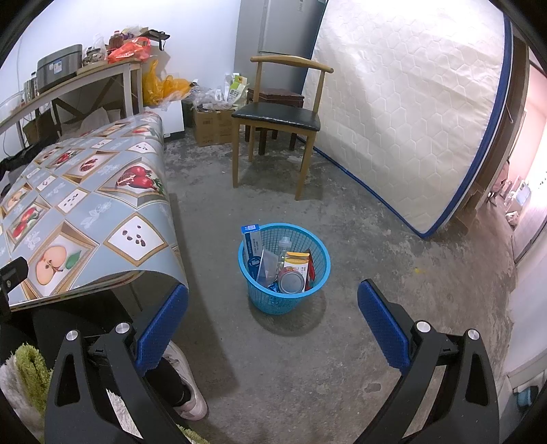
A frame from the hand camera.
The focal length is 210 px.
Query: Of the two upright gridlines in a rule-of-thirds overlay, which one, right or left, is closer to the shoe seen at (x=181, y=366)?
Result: left
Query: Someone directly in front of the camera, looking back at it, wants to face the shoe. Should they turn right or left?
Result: right
